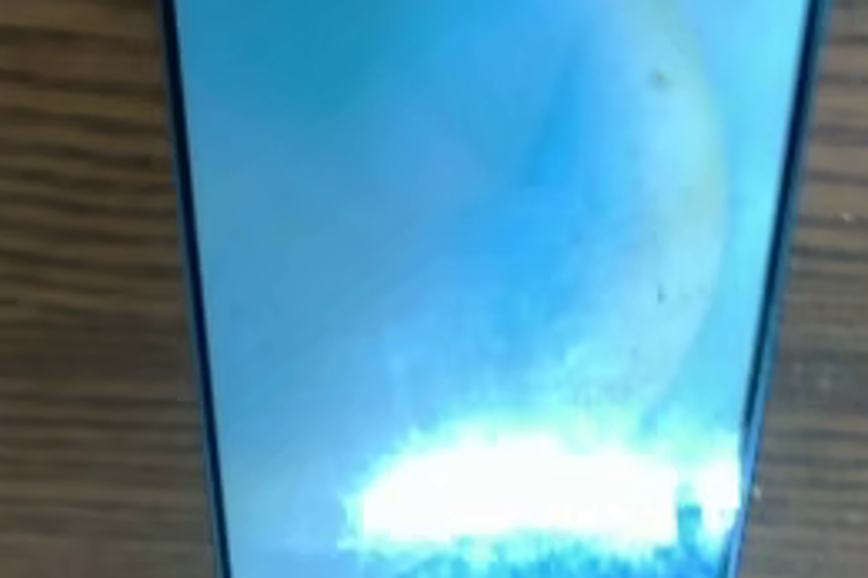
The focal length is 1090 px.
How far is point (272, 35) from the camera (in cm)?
12.3
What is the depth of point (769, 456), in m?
0.158
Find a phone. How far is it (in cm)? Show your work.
Pixel: (479, 339)
Edges: (191, 263), (779, 263)
Apparent size = 779 - 191 = 588 px
Real size ≈ 7.3 cm
Depth = focal length × real size / apparent size = 1090 × 7.3 / 588 = 13.5 cm
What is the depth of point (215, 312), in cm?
14.0
